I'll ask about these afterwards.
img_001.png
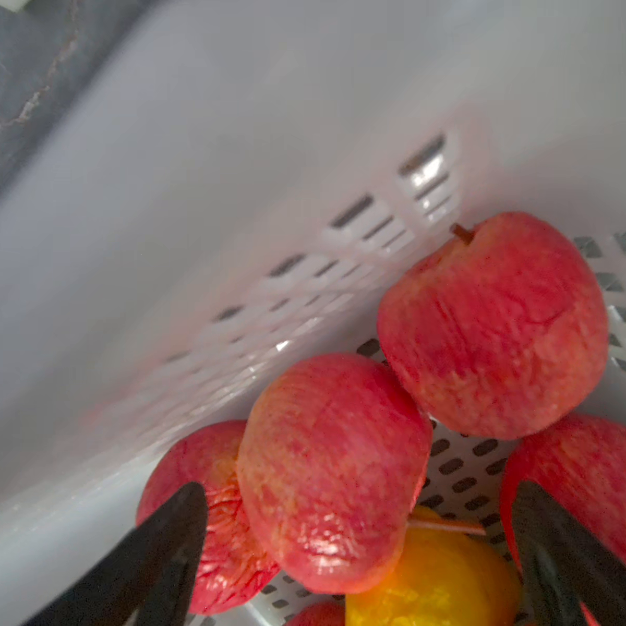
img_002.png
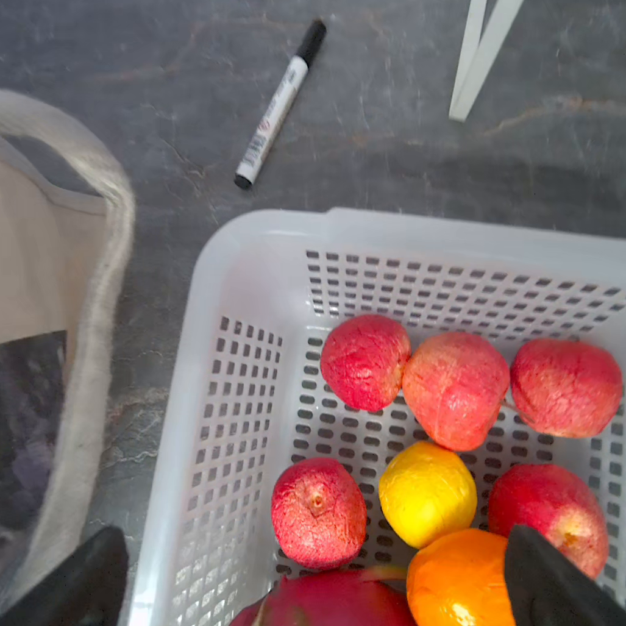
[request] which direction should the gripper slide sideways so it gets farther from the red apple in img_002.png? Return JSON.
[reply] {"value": "left"}
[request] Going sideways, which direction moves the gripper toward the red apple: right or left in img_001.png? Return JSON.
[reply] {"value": "right"}
